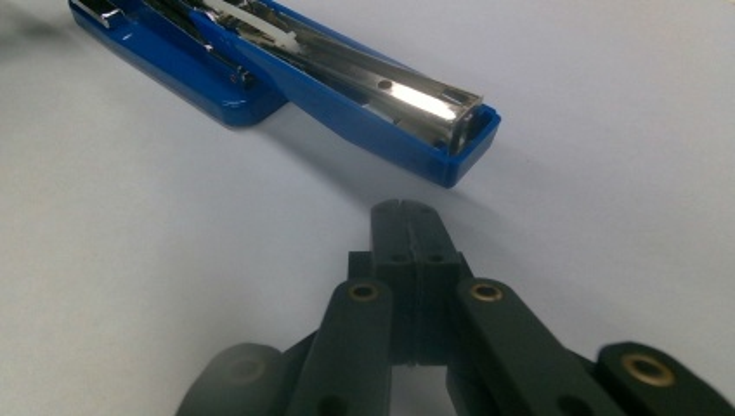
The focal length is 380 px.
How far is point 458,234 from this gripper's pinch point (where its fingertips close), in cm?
2.3

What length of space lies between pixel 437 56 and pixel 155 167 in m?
0.128

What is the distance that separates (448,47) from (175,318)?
15.7 centimetres

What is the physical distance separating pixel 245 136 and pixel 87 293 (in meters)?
0.073

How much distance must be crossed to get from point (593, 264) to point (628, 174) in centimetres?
4.3

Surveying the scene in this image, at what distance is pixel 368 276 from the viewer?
80 millimetres

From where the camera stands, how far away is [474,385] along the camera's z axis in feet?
0.206

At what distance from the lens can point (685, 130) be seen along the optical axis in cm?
14.7

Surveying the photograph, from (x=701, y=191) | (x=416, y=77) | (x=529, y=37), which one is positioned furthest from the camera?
(x=529, y=37)

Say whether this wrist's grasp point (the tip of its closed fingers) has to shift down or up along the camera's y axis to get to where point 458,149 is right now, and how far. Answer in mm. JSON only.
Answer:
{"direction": "up", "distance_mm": 21}

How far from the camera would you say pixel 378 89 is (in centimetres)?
10.6

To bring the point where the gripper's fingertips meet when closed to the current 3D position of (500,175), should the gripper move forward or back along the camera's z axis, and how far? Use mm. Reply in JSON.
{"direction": "forward", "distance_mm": 23}

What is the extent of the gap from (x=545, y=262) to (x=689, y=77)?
12.4 cm

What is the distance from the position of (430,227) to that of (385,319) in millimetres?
31

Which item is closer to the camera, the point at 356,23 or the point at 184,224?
the point at 184,224

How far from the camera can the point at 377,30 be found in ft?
0.601

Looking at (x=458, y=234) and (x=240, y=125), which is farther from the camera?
(x=240, y=125)

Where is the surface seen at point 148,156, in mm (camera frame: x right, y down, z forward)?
(-81, -19, 139)

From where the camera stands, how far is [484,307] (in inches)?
2.51

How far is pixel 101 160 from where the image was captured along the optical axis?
138mm

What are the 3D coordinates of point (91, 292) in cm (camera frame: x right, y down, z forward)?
(-8.2, 2.5, 11.1)

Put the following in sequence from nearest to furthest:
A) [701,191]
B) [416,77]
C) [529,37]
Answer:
[416,77]
[701,191]
[529,37]

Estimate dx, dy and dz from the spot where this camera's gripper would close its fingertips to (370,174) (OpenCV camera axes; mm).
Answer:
(-8, -18, 23)

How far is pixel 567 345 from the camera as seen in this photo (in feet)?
0.337

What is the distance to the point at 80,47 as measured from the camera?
176 millimetres

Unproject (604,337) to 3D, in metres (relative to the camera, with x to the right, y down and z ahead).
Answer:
(0.066, 0.036, 0.104)

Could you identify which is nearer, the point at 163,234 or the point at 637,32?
the point at 163,234
